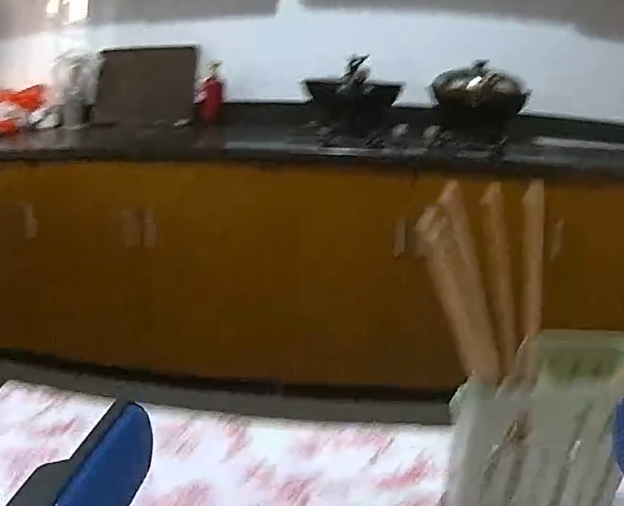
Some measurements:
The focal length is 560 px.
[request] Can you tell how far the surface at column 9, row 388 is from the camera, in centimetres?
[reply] 52.4 centimetres
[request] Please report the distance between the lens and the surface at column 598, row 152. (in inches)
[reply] 61.6 inches
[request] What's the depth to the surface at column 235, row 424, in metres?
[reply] 0.497 metres
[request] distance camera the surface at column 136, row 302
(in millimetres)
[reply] 1615 millimetres
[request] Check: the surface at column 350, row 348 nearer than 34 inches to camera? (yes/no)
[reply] no
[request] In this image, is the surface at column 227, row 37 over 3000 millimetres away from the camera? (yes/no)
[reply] no
